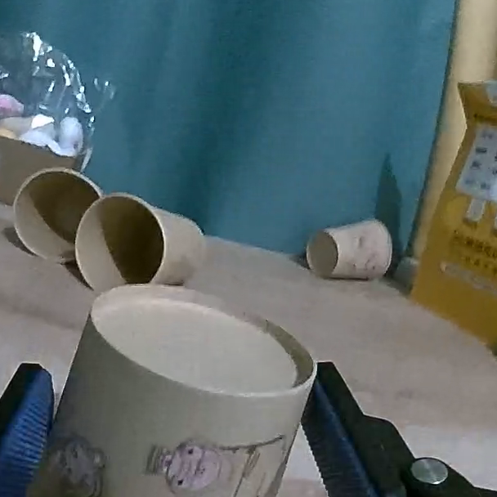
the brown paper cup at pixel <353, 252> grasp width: 58 mm
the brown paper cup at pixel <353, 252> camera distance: 540 mm
